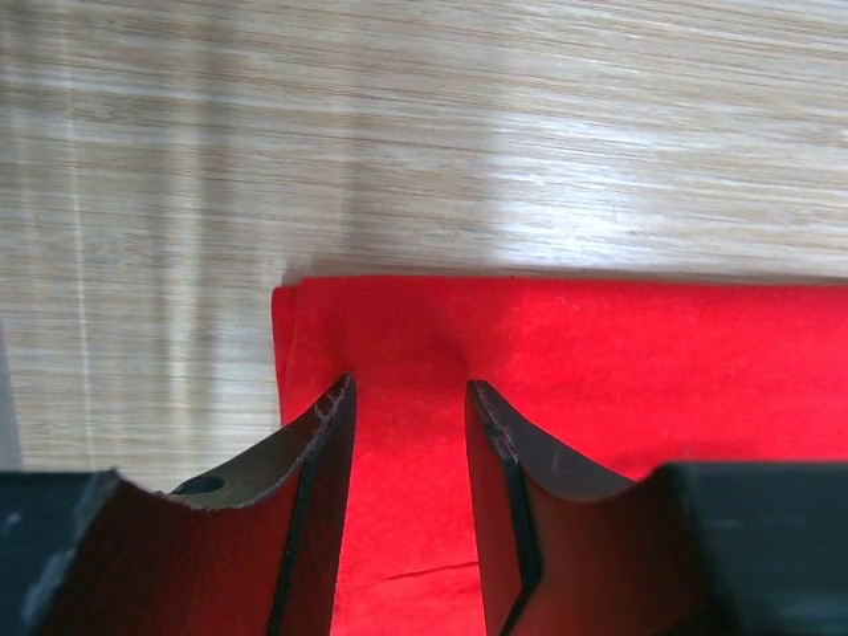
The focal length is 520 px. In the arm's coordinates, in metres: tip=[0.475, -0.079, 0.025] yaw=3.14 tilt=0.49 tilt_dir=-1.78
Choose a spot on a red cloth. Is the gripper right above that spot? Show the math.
Red cloth: at (645, 374)
Going straight down, the gripper lands at: (411, 375)
Error right in the picture ≈ 0.074 m
Error up in the picture ≈ -0.003 m
Picture right, in the arm's axes = (cos(yaw), sin(yaw)) = (cos(3.14), sin(3.14)) = (-1.000, 0.002)
Picture up, in the arm's axes = (-sin(yaw), cos(yaw)) = (-0.002, -1.000)
Move = error right × picture right + error up × picture up = 0.074 × (-1.000, 0.002) + (-0.003) × (-0.002, -1.000) = (-0.074, 0.003) m
Target = tip + move = (0.475, -0.079) + (-0.074, 0.003) = (0.401, -0.076) m
Length of the move = √((-0.074)² + 0.003²) = 0.074 m
Lined up (within 0.02 m)? 0.074 ≥ 0.02, so no
